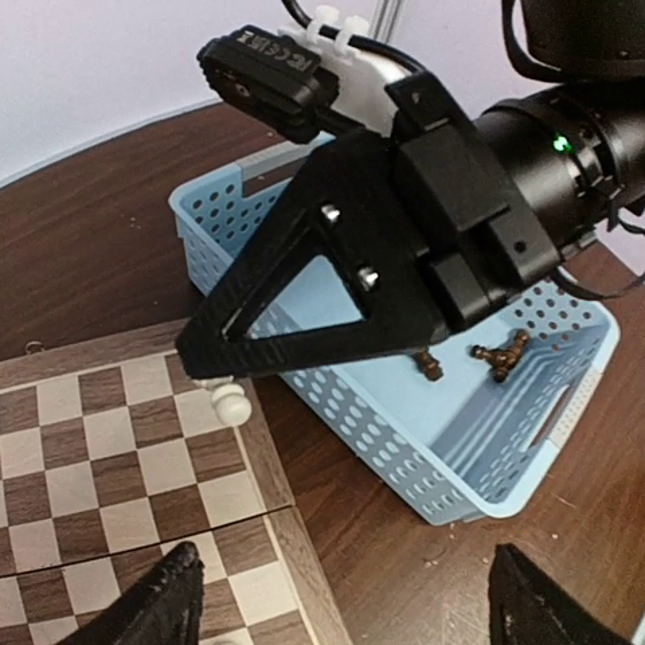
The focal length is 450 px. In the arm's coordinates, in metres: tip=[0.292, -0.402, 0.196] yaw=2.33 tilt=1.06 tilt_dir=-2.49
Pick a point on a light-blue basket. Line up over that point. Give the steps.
Light-blue basket: at (466, 444)
Where the gripper would land: (288, 597)
Error right in the picture ≈ 0.126 m
Error up in the picture ≈ 0.113 m
Picture right, in the arm's axes = (cos(yaw), sin(yaw)) = (cos(2.33), sin(2.33)) = (-0.688, 0.725)
Picture up, in the arm's axes = (-sin(yaw), cos(yaw)) = (-0.725, -0.688)
Move = error right × picture right + error up × picture up = 0.126 × (-0.688, 0.725) + 0.113 × (-0.725, -0.688) = (-0.169, 0.014) m
Target = tip + move = (0.292, -0.402) + (-0.169, 0.014) = (0.123, -0.388) m
Length of the move = √((-0.169)² + 0.014²) = 0.170 m
Lined up to begin with (within 0.02 m)? 0.170 ≥ 0.02, so no
